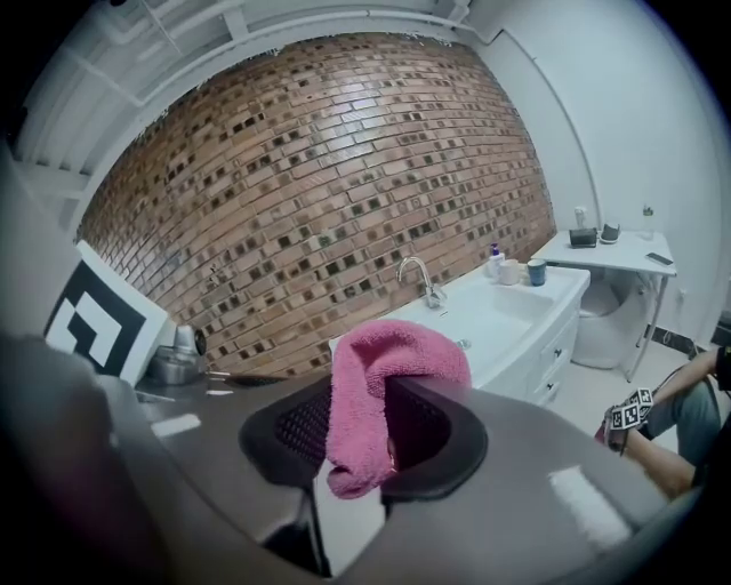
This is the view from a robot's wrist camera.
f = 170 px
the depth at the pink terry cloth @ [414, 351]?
About 9.7 centimetres.
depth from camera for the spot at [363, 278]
About 72.8 centimetres.
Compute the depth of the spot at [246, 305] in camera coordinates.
About 65.8 centimetres.
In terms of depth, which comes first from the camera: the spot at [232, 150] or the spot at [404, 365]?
The spot at [404, 365].
